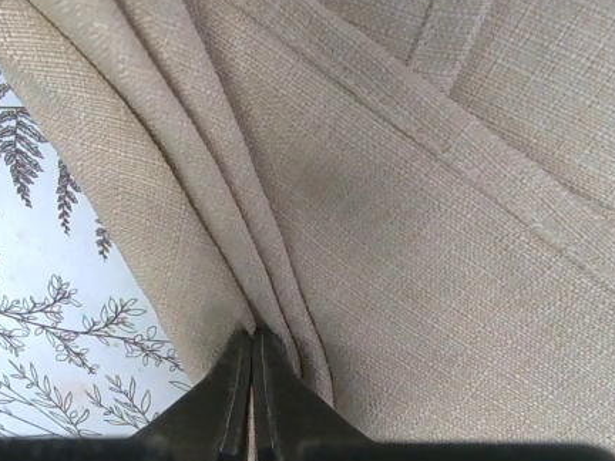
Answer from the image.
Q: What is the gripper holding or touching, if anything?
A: A fold of beige woven fabric
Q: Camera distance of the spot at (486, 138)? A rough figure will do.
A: ~12 cm.
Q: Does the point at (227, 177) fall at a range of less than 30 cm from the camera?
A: Yes.
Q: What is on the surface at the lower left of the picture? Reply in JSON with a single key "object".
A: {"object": "white surface with a dark leafy branch pattern"}
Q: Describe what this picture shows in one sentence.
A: A dark gripper is at a fold in a piece of beige woven cloth, which lies over a white surface printed with dark leafy sprigs.
